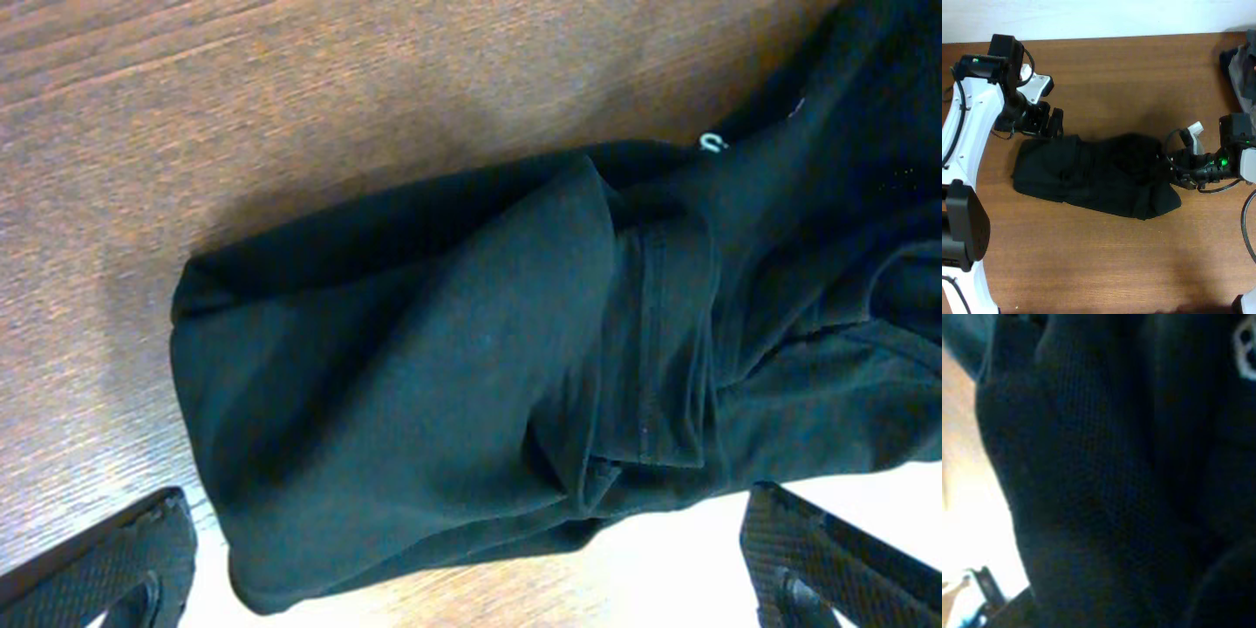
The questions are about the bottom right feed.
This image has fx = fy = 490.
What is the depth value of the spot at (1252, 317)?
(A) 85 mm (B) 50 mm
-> (A)
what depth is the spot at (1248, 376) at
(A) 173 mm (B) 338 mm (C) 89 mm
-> (C)
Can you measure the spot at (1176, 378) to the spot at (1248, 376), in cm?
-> 1.4 cm
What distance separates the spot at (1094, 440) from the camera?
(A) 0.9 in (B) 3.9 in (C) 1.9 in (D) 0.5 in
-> (B)
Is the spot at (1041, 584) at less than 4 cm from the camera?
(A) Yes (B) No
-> (B)
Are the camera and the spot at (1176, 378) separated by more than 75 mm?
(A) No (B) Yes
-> (B)
